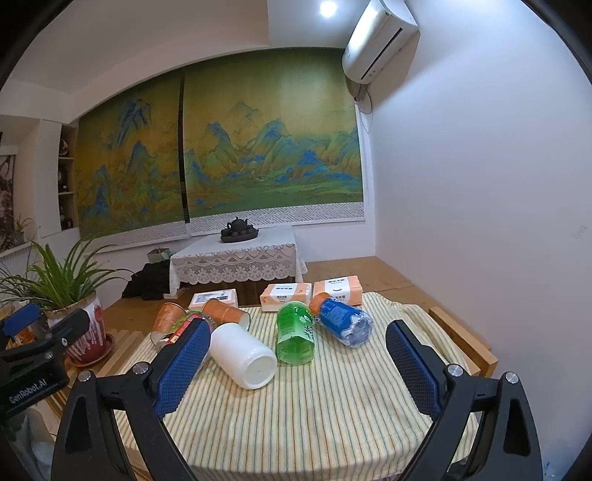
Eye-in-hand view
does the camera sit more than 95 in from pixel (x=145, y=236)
no
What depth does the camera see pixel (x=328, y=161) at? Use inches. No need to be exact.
approximately 68 in
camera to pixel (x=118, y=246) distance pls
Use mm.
approximately 1750 mm
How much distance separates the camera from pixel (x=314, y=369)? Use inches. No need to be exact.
approximately 13 in
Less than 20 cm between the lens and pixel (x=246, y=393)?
no
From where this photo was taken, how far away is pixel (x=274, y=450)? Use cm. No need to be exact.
approximately 19 cm
